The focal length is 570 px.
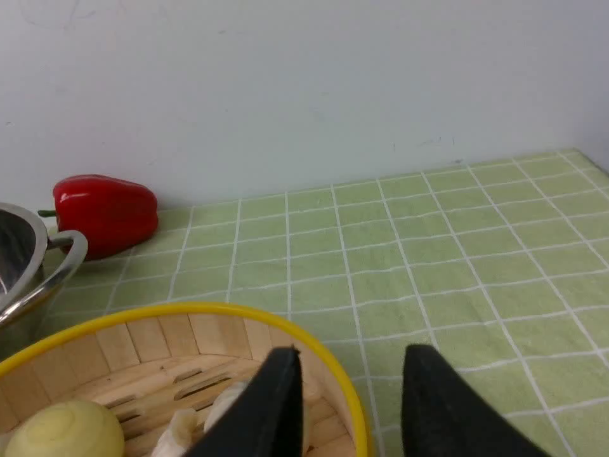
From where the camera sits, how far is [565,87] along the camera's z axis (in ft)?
1.835

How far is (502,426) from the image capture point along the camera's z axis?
0.082m

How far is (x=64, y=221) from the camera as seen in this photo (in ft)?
1.643

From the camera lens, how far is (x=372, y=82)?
0.546 meters

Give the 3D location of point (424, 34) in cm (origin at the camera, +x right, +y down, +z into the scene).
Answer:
(10.9, -17.7, 52.5)

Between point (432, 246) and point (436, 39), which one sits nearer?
point (432, 246)

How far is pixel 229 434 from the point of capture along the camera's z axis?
0.083 m

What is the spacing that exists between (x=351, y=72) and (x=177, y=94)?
0.162 meters

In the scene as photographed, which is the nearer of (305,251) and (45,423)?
(45,423)

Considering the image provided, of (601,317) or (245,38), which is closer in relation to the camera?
(601,317)

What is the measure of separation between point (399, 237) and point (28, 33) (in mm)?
360

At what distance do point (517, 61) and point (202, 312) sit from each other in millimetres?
386

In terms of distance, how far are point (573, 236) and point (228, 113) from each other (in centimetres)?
32.7

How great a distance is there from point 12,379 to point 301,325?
178mm

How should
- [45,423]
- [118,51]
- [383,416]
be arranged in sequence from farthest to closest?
[118,51], [383,416], [45,423]

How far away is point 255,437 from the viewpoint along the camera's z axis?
3.21 inches

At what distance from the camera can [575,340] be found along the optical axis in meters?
0.356

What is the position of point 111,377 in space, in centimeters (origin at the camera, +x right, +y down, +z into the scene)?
(-12.1, 9.4, 36.8)

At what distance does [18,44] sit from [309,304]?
338 mm

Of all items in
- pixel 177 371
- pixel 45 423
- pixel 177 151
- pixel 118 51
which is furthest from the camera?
pixel 177 151

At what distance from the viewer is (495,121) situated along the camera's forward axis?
57.6 centimetres

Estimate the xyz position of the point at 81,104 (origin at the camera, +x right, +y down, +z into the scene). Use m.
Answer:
(-0.203, -0.113, 0.541)

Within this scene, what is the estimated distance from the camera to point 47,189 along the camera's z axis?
1.912 feet
